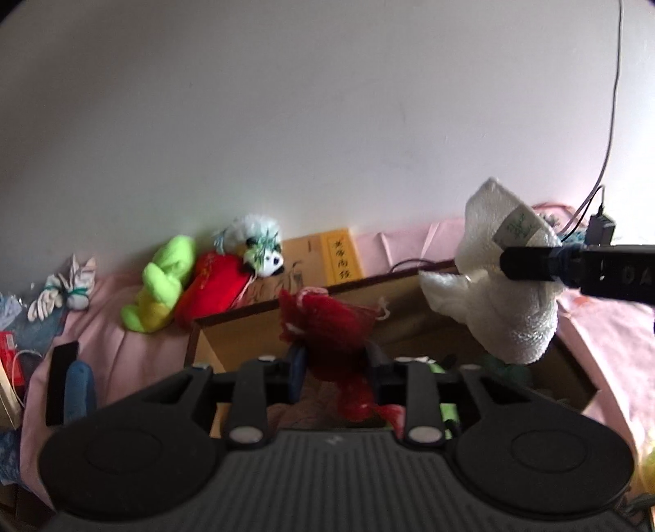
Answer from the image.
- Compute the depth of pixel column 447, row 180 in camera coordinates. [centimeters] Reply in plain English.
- Pixel column 447, row 180 appears at a camera distance of 53.1cm.
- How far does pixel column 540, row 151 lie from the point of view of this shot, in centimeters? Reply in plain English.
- Pixel column 540, row 151 lies at roughly 50.7cm from the camera.
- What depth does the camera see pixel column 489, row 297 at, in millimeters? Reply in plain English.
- The distance from the camera to pixel column 489, row 297 is 164mm.
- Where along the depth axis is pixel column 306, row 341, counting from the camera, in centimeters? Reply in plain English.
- The distance between the lens and pixel column 306, row 341 is 12.9cm.
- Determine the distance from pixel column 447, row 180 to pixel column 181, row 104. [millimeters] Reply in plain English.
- The vector from pixel column 447, row 180 to pixel column 181, row 104 has a length of 487mm.
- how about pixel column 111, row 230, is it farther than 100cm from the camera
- No
